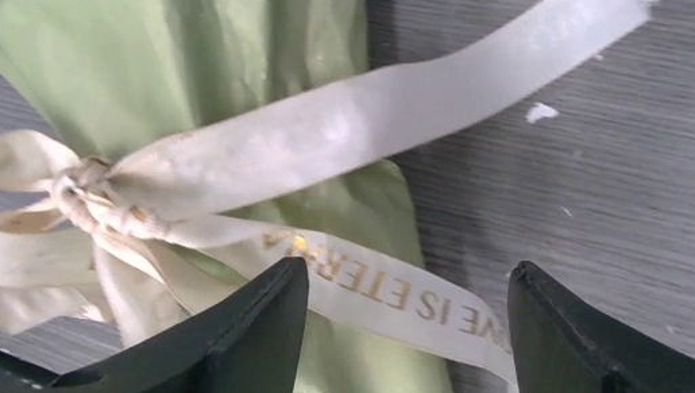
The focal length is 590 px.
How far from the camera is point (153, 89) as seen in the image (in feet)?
0.542

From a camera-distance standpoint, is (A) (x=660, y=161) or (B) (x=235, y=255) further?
(A) (x=660, y=161)

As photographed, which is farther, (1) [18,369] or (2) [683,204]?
(1) [18,369]

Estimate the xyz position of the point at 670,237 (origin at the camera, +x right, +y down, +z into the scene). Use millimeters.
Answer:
(114, 14, 193)

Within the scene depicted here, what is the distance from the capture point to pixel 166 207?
161 mm

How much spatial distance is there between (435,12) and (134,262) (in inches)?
5.19

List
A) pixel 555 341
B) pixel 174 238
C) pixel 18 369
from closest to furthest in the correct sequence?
pixel 555 341, pixel 174 238, pixel 18 369

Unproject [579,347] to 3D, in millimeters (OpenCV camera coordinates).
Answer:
(35, 23, 85)

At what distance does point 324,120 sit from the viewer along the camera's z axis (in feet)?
0.549

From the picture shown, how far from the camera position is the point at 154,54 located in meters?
0.161

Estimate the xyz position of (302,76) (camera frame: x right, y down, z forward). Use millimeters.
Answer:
(-13, -36, 178)

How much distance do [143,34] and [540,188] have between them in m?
0.139

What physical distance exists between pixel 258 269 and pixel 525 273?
0.246 feet

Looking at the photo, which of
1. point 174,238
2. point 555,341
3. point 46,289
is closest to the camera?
point 555,341

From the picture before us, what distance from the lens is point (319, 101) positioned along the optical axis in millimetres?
168

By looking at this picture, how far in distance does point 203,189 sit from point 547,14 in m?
0.127

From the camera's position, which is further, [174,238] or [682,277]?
[682,277]

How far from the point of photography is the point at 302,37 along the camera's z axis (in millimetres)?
177

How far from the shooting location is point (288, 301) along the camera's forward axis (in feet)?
0.430

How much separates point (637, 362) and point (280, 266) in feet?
0.278

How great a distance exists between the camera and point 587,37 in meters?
0.191

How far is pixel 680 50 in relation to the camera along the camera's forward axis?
0.180 metres

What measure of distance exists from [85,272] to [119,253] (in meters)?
0.021
